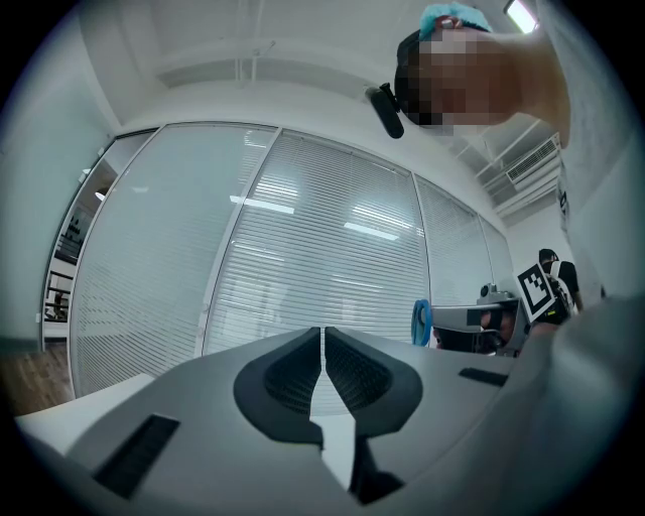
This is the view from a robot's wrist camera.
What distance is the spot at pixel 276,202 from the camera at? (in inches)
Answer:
28 inches
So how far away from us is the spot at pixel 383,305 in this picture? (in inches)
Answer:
27 inches
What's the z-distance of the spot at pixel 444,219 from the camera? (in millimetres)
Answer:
1020 millimetres
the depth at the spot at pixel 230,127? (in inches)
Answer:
30 inches
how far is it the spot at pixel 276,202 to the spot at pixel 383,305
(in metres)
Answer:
0.73 metres
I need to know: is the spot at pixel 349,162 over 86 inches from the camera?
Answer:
No
